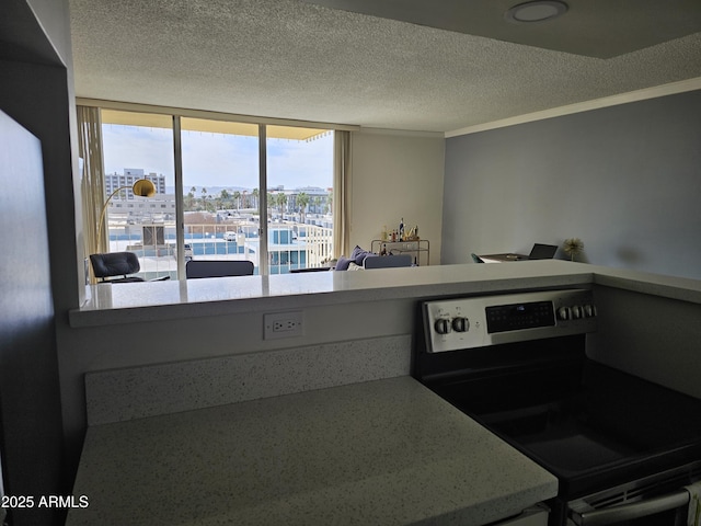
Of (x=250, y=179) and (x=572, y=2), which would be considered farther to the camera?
(x=250, y=179)

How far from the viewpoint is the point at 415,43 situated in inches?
115

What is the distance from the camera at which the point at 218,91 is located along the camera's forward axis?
4.39m

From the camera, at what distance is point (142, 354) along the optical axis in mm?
1033

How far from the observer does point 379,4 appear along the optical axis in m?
1.17

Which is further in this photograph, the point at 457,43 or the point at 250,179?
the point at 250,179

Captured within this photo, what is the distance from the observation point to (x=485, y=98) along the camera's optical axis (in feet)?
14.8

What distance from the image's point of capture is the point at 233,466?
0.86m

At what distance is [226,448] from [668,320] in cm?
133

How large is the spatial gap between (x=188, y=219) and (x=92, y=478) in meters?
5.28

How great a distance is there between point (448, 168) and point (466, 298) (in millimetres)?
6097

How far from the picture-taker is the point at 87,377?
988 millimetres

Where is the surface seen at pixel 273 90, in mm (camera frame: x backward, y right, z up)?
(-4305, -773, 1727)

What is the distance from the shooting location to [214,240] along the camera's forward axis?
6.04 m

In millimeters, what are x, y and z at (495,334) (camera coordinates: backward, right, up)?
(-1341, 453, -224)

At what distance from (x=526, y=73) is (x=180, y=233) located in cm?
441

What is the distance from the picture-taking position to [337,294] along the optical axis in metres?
1.17

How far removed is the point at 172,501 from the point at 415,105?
4841 millimetres

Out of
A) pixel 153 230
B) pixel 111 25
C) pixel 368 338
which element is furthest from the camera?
pixel 153 230

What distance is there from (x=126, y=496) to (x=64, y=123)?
2.60 ft

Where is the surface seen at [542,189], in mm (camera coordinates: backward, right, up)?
(-5316, 2377, 914)

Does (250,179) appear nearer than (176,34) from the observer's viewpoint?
No

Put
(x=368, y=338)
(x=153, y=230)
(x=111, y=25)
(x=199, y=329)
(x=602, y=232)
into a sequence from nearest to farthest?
(x=199, y=329) < (x=368, y=338) < (x=111, y=25) < (x=602, y=232) < (x=153, y=230)
